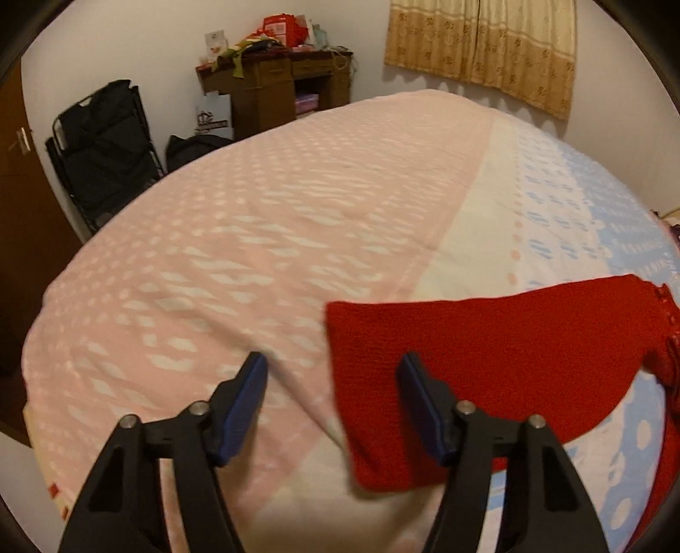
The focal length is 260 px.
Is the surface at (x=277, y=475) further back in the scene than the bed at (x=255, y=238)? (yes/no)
No.
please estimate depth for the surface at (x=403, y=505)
2.9 in.
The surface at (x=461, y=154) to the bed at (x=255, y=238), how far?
12.3 in.
